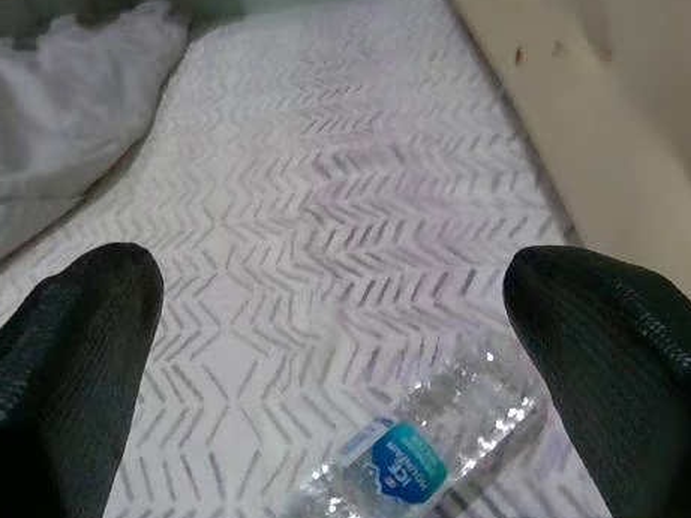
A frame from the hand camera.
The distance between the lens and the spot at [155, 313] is one hundred two millimetres.
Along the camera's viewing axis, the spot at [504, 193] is five hundred fifty-six millimetres out.
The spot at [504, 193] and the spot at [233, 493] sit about three hundred forty-five millimetres from each other.
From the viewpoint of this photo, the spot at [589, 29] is three hundred seventy-six millimetres away.
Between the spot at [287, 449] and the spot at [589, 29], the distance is three hundred twenty-four millimetres.
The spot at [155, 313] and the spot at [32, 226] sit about five hundred fifty-six millimetres from each other.
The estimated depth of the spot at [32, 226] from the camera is five hundred eighty millimetres.
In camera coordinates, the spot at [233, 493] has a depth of three hundred seventy-five millimetres.
